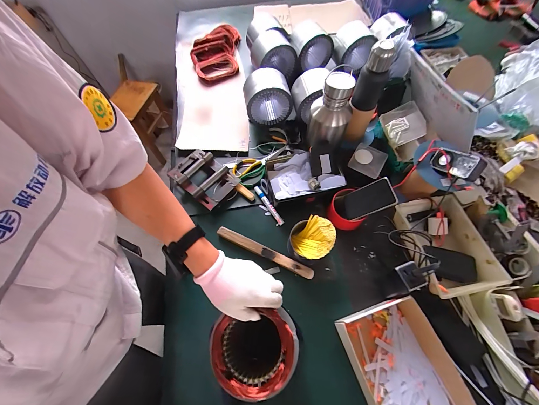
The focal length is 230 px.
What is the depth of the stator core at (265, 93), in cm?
78.2
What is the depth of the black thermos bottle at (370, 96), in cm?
66.9
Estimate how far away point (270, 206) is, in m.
0.674
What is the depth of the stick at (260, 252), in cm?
61.5
